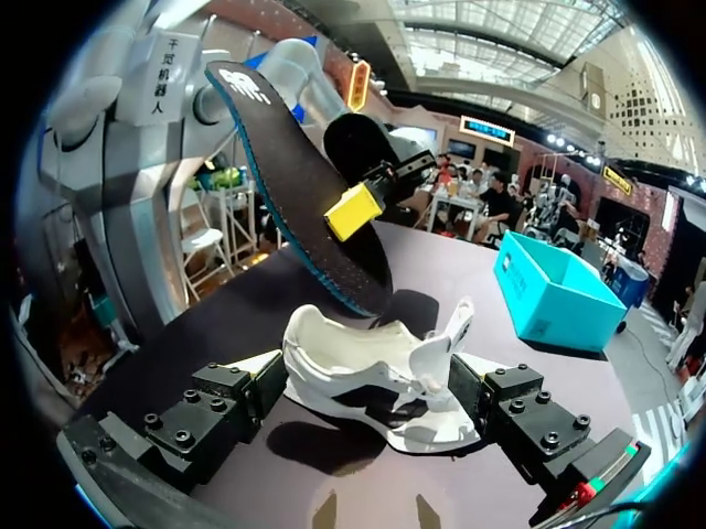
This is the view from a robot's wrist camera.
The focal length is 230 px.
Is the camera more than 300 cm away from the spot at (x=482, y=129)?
yes

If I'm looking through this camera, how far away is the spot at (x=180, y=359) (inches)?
10.0 in

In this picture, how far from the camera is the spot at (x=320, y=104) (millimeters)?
482 mm

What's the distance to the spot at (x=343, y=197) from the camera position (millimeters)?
161 mm

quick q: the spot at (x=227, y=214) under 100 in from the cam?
yes

